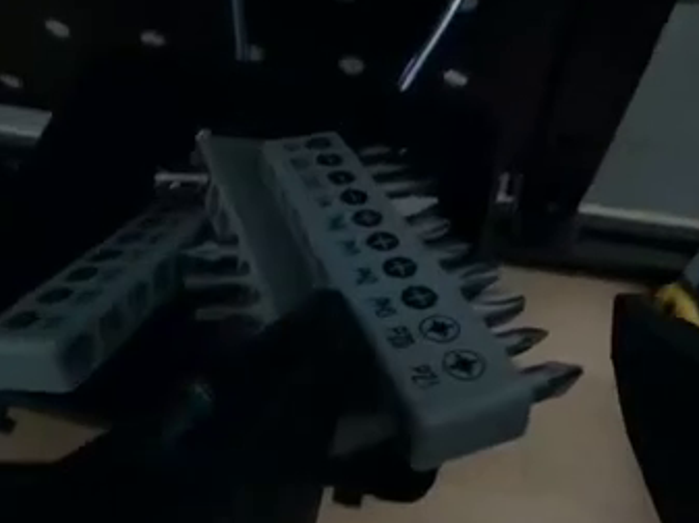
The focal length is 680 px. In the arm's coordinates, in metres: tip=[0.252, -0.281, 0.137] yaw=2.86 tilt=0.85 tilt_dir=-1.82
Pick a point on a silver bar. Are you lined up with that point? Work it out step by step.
Silver bar: at (455, 7)
Going straight down, the gripper lands at: (480, 311)
Error right in the image ≈ -0.002 m
Error up in the image ≈ 0.092 m
Image right, in the arm's axes = (cos(yaw), sin(yaw)) = (cos(2.86), sin(2.86)) = (-0.961, 0.278)
Image up, in the arm's axes = (-sin(yaw), cos(yaw)) = (-0.278, -0.961)
Move = error right × image right + error up × image up = -0.002 × (-0.961, 0.278) + 0.092 × (-0.278, -0.961) = (-0.024, -0.089) m
Target = tip + move = (0.252, -0.281) + (-0.024, -0.089) = (0.228, -0.370) m
Distance to move = √((-0.024)² + (-0.089)²) = 0.092 m
Lined up (within 0.02 m)? 0.092 ≥ 0.02, so no
